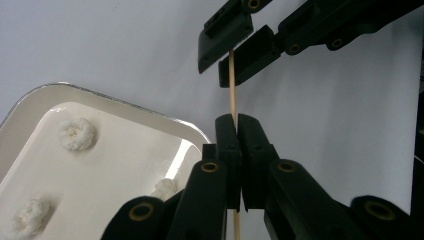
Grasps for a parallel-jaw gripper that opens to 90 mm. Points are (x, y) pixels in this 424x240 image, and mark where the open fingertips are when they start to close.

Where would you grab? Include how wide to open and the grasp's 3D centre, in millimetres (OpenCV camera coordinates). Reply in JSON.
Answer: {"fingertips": [[52, 137], [109, 136]], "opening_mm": 42, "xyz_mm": [-96, 12, 159]}

